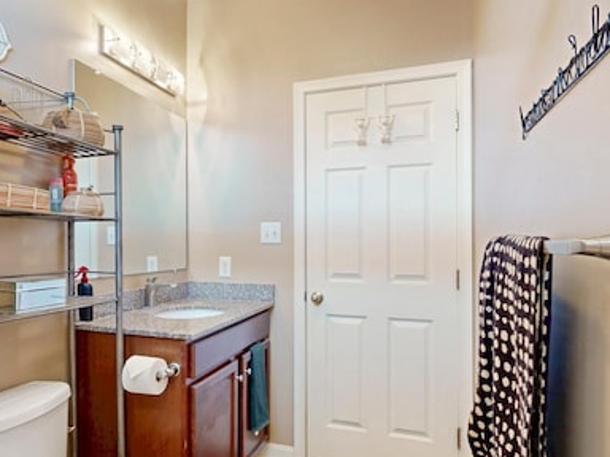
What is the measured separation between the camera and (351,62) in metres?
2.41

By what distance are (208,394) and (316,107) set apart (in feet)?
5.19

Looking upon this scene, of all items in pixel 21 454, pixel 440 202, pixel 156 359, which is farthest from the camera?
pixel 440 202

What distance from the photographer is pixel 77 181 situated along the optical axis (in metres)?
1.64

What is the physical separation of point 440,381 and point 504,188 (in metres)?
1.15

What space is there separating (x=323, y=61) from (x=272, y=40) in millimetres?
329

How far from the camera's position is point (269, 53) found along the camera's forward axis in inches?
99.2

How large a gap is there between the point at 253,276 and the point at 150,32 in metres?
1.43

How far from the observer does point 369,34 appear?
240 centimetres

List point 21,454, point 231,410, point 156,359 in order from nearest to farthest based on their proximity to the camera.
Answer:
point 21,454 → point 156,359 → point 231,410

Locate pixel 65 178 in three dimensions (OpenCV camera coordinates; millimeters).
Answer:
(-904, -188, 1567)

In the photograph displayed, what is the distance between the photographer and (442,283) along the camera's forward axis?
2.27 meters

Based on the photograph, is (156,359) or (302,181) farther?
(302,181)

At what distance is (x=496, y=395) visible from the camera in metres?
0.98

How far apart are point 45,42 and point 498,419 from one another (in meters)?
1.88

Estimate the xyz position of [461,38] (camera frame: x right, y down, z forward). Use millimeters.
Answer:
(750, -926, 2278)

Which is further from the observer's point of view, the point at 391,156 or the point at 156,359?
the point at 391,156

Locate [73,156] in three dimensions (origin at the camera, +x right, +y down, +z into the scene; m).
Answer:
(-0.90, -0.28, 1.62)

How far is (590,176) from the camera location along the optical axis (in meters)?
0.81

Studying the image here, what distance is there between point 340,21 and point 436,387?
198cm

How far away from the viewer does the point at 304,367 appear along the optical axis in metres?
2.40

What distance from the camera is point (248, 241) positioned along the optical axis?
2502 mm

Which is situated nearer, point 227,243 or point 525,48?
point 525,48
